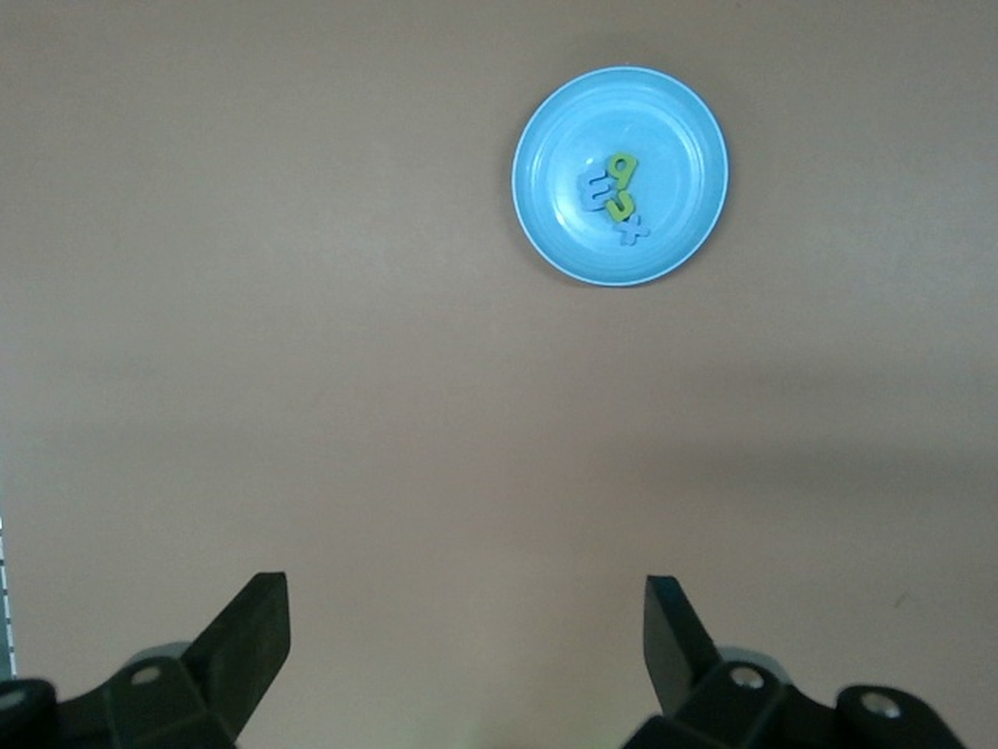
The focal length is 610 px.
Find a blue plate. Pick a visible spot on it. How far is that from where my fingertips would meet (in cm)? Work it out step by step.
Where the fingertips would meet: pixel (466, 609), depth ≈ 16.4 cm
Blue plate: pixel (621, 155), depth ≈ 57.7 cm
Forward = object depth − fingertip depth = 57.7 − 16.4 = 41.3 cm
Right of the fingertips ≈ 12.3 cm
Down from the fingertips ≈ -27.8 cm
Total distance = √(forward² + right² + down²) = √(41.3² + 12.3² + (-27.8)²) = 51.3 cm
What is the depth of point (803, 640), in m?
0.628
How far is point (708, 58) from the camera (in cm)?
56.1
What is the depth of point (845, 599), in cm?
61.6
